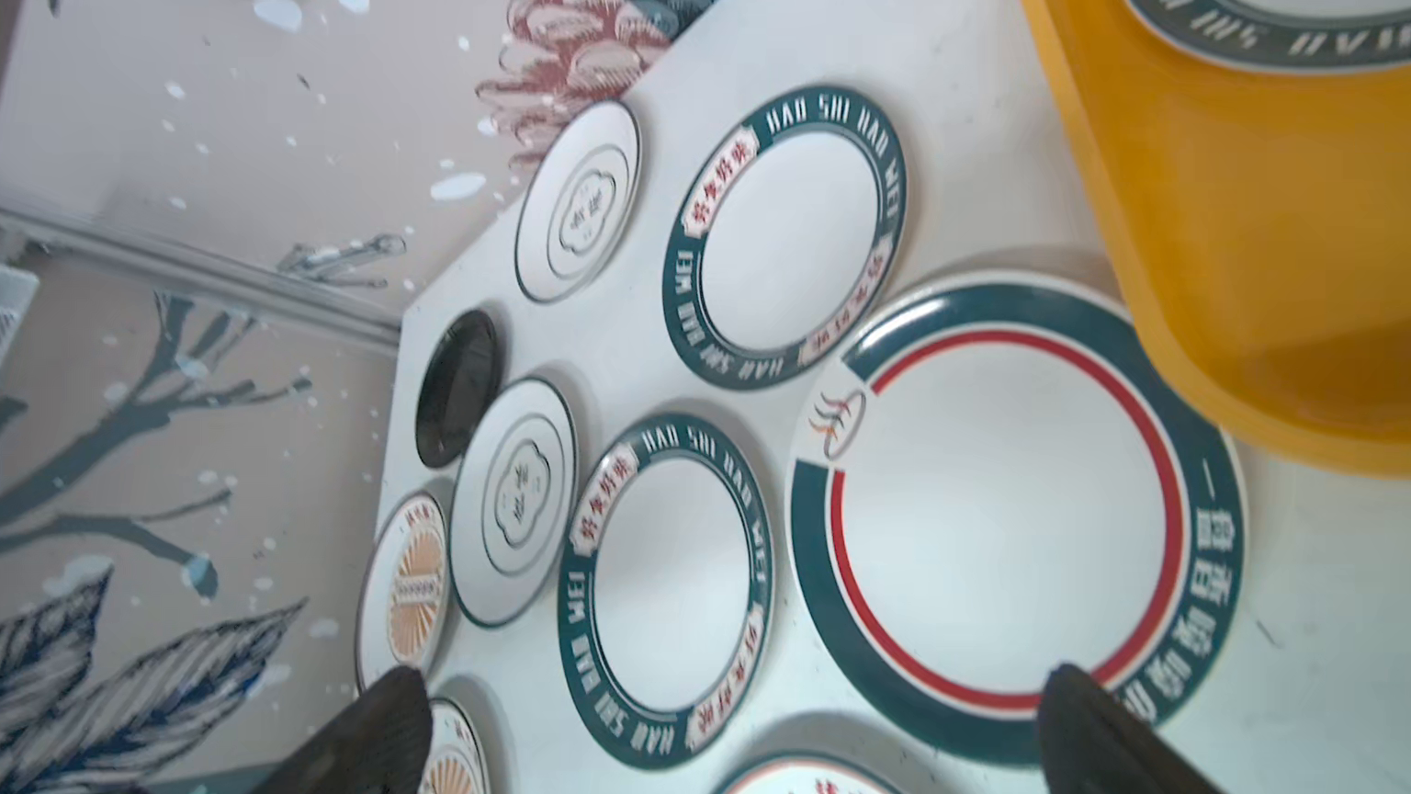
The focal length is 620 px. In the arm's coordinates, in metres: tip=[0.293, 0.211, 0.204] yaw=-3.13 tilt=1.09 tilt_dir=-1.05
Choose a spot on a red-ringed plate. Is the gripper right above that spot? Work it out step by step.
Red-ringed plate: pixel (999, 517)
Spot straight below the gripper: (1086, 656)
Offset right in the image ≈ -0.023 m
Offset up in the image ≈ 0.048 m
Image right, in the arm's axes = (cos(yaw), sin(yaw)) = (cos(-3.13), sin(-3.13)) = (-1.000, -0.012)
Image up, in the arm's axes = (-sin(yaw), cos(yaw)) = (0.012, -1.000)
Move = offset right × image right + offset up × image up = -0.023 × (-1.000, -0.012) + 0.048 × (0.012, -1.000) = (0.024, -0.048) m
Goal = tip + move = (0.293, 0.211) + (0.024, -0.048) = (0.317, 0.163) m
Length of the move = √(0.024² + (-0.048)²) = 0.054 m
Lined up (within 0.02 m)? 0.054 ≥ 0.02, so no
